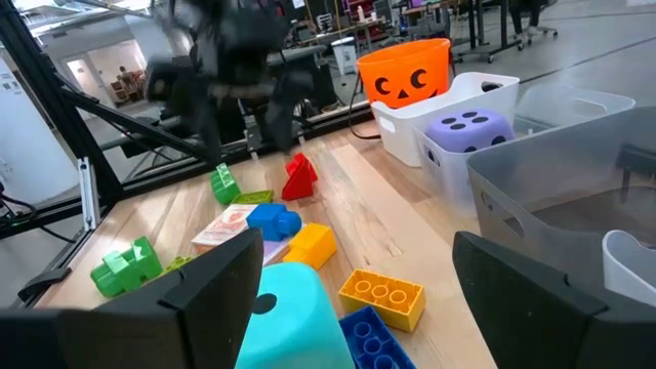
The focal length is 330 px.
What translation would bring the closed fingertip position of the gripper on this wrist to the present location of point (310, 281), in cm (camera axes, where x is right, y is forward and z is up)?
(-2.3, 10.7, -4.3)

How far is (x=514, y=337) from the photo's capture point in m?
0.078

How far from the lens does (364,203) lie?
44.8 centimetres

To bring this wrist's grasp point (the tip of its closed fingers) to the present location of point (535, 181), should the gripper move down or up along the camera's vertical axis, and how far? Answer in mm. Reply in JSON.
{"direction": "up", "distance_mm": 24}

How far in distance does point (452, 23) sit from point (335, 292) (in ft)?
17.625

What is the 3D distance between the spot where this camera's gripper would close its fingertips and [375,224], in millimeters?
295

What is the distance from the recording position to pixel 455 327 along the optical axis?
255mm

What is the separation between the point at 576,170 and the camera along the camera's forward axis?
13.24 inches

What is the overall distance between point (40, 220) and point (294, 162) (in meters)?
0.528

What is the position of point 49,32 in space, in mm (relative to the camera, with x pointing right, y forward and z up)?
(-3442, 4087, 1904)

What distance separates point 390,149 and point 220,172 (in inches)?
11.73

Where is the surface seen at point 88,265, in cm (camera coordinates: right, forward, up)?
(-34.4, 47.4, -11.3)

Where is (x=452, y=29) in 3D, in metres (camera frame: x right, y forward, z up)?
(1.771, 4.778, 2.266)

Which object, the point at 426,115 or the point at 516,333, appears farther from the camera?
the point at 426,115

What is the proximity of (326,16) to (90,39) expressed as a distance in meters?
3.024

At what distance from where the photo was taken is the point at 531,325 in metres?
0.072

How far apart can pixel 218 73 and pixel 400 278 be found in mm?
273

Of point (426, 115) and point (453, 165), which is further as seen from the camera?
point (426, 115)

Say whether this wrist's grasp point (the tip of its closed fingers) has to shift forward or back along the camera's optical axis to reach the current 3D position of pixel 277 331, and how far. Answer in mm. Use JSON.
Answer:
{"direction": "forward", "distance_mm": 79}

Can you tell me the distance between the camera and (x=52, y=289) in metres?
0.440

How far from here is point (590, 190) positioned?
344 millimetres

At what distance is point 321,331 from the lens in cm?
19.0

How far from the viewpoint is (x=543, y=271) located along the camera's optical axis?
7.6 centimetres

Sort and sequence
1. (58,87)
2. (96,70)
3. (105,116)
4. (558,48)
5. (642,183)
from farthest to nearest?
(96,70) > (558,48) > (105,116) > (58,87) > (642,183)

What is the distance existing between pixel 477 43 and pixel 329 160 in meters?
4.815

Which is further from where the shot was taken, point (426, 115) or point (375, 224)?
point (426, 115)

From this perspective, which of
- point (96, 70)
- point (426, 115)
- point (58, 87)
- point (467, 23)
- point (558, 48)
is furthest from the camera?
point (467, 23)
